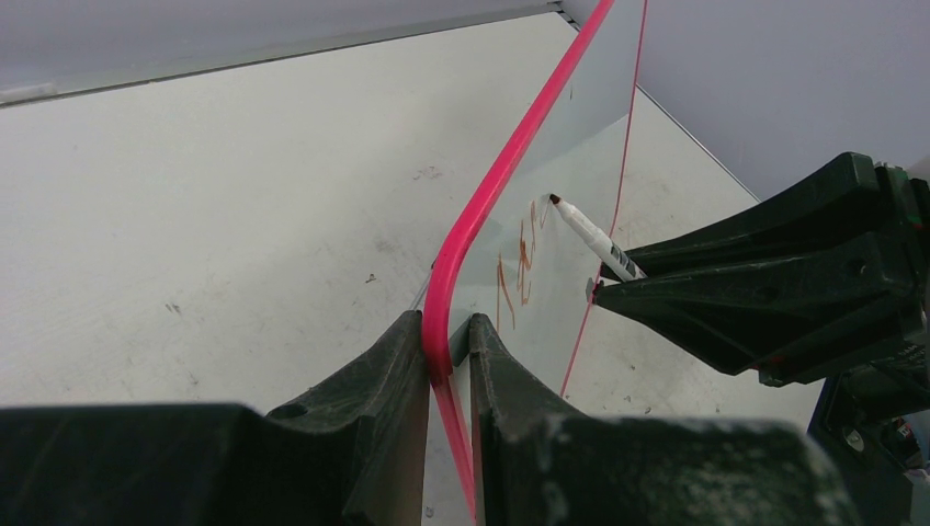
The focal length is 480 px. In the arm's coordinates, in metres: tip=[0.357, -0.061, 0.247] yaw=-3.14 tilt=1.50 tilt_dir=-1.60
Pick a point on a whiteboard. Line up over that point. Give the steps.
Whiteboard: pixel (514, 271)
Where the gripper would land: (446, 322)
Offset right in the picture ≈ 0.031 m
Offset up in the picture ≈ 0.034 m
Picture right, in the arm's axes = (cos(yaw), sin(yaw)) = (cos(-3.14), sin(-3.14)) = (-1.000, -0.002)
Picture up, in the arm's axes = (-sin(yaw), cos(yaw)) = (0.002, -1.000)
Move = offset right * picture right + offset up * picture up = 0.031 * (-1.000, -0.002) + 0.034 * (0.002, -1.000) = (-0.031, -0.034) m
Target = tip + move = (0.357, -0.061) + (-0.031, -0.034) = (0.326, -0.095) m
Length of the move = sqrt((-0.031)^2 + (-0.034)^2) = 0.046 m
Lined up to begin with (within 0.02 m)? 0.046 >= 0.02, so no
